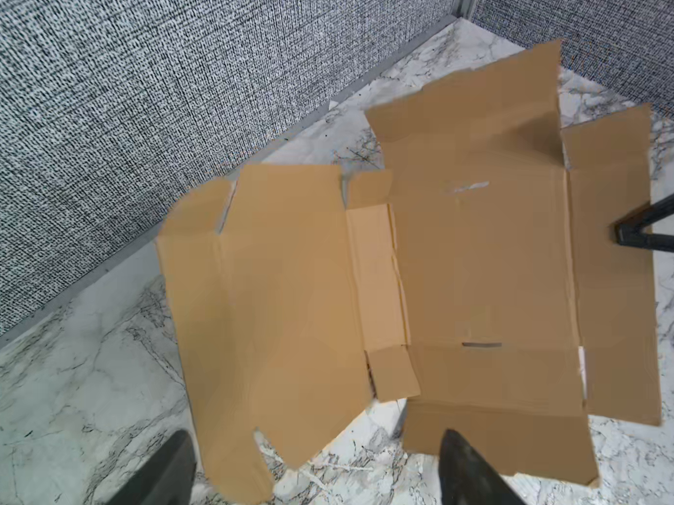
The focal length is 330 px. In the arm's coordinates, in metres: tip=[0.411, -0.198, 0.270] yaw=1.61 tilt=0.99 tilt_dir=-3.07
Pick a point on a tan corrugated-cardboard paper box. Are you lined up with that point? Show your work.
Tan corrugated-cardboard paper box: pixel (440, 290)
Going straight down, the gripper lands at: (318, 454)
Gap right in the image: about 0.113 m
Gap up in the image: about 0.124 m
Image right, in the arm's axes = (cos(yaw), sin(yaw)) = (cos(1.61), sin(1.61)) = (-0.039, 0.999)
Image up, in the arm's axes = (-sin(yaw), cos(yaw)) = (-0.999, -0.039)
Move = gap right * image right + gap up * image up = 0.113 * (-0.039, 0.999) + 0.124 * (-0.999, -0.039) = (-0.128, 0.108) m
Goal = tip + move = (0.411, -0.198) + (-0.128, 0.108) = (0.283, -0.090) m
Distance to move = sqrt((-0.128)^2 + 0.108^2) = 0.167 m
Lined up (within 0.02 m)? 0.167 >= 0.02, so no
